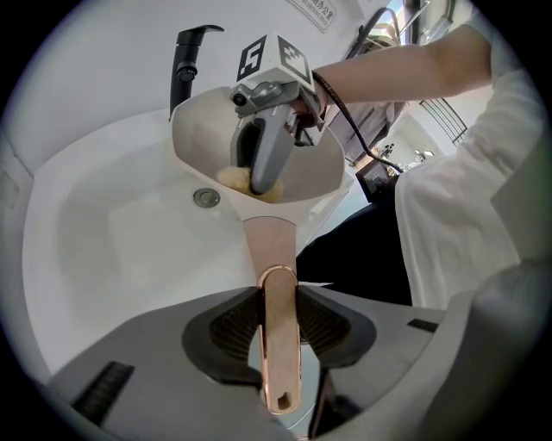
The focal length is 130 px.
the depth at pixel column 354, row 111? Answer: 54.6 cm
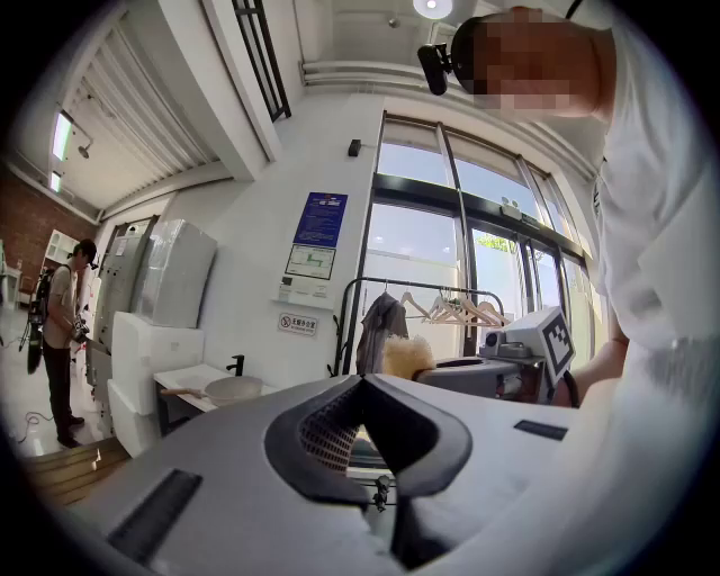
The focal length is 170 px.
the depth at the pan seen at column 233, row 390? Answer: 68.4 cm
